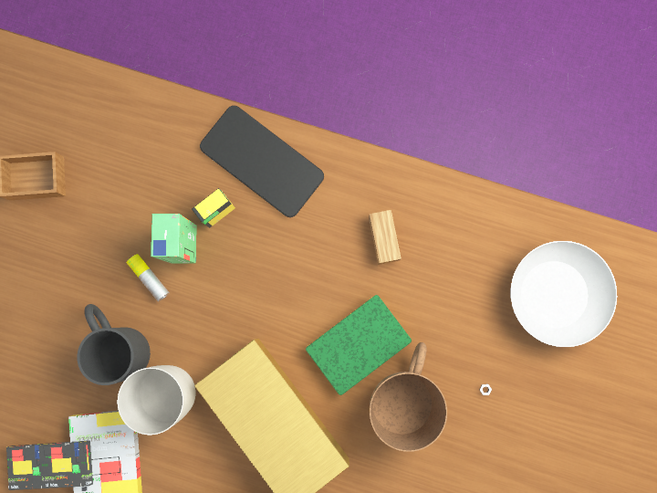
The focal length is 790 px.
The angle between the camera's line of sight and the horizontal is 85 deg.
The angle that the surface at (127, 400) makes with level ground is 89 deg.
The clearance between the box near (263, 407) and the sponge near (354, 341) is 4cm.
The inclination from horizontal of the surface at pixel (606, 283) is 67 deg.
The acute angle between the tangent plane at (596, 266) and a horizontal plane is 65 deg.
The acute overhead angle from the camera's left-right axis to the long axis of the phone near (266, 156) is 38 deg.
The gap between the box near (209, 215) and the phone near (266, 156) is 3cm.
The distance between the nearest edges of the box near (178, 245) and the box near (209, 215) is 1cm.
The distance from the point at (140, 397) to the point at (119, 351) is 7cm.
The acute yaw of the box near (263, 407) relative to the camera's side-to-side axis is 52 deg.
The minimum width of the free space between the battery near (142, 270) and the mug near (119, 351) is 5cm.
